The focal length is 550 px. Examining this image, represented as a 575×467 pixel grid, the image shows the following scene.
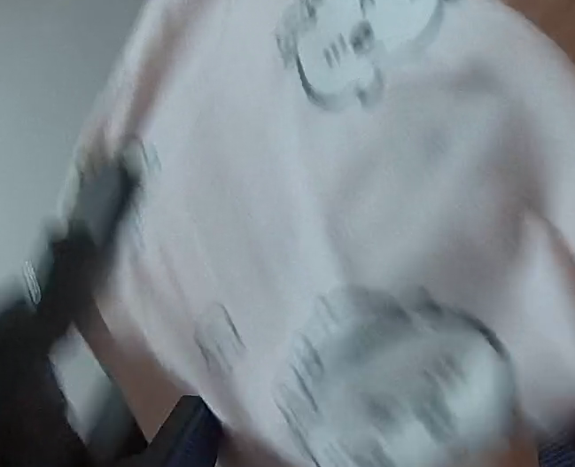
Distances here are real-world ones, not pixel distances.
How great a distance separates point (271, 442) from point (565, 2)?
6.15 inches

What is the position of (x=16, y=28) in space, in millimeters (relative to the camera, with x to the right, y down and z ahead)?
(-1240, -904, 2122)

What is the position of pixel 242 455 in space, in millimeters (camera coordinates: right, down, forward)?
(-10, 42, 100)

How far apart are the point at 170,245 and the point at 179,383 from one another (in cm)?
2.8

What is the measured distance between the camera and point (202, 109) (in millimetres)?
104

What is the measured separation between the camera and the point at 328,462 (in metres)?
0.085

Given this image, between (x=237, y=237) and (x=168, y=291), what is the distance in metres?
0.022

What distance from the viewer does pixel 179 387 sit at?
0.352 feet

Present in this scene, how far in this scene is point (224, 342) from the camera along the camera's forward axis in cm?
9.8

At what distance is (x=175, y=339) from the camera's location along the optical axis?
0.349 ft

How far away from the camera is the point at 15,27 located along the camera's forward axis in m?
2.122

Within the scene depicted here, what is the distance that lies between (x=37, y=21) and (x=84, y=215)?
251.1 cm

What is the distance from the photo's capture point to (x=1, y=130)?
78.50 inches

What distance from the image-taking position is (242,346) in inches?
3.74

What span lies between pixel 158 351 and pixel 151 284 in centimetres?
1.4

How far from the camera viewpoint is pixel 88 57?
2.198 meters

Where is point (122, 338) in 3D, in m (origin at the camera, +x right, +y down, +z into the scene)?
(-0.037, 0.022, 0.116)
